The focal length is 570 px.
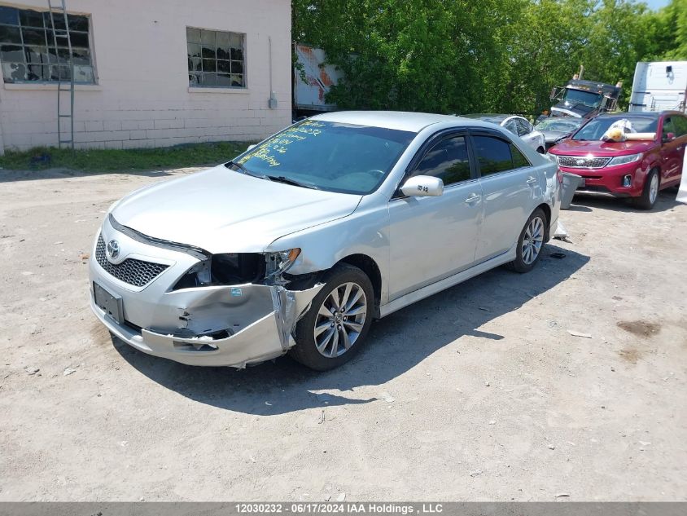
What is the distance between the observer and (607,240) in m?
8.22

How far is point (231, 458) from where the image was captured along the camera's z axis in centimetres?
315

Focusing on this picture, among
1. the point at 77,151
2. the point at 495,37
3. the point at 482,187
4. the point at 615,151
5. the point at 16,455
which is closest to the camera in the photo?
the point at 16,455

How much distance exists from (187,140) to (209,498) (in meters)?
12.4

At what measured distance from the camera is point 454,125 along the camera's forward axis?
5266 millimetres

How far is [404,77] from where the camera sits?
1905 centimetres

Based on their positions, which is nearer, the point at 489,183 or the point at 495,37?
the point at 489,183

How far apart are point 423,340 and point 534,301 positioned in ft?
5.50

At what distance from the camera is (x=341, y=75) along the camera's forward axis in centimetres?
1936

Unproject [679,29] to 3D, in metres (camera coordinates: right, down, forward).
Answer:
(19.44, -13.19, 32.95)

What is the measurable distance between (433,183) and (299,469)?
229 centimetres

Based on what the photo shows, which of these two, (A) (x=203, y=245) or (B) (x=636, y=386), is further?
(B) (x=636, y=386)

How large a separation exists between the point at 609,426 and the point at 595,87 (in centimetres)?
1903

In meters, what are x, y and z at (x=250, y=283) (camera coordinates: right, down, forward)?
(-0.58, 0.16, 3.52)

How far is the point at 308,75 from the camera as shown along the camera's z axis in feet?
61.3

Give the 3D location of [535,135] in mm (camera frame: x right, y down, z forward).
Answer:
(4409, -2808, 13089)

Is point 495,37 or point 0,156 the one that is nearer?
point 0,156

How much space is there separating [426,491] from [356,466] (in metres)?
0.41

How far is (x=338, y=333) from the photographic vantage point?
4062 millimetres

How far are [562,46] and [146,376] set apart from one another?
1144 inches

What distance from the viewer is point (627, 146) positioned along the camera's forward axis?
33.9ft

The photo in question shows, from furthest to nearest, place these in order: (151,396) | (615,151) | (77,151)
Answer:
1. (77,151)
2. (615,151)
3. (151,396)

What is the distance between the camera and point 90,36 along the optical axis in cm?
1209
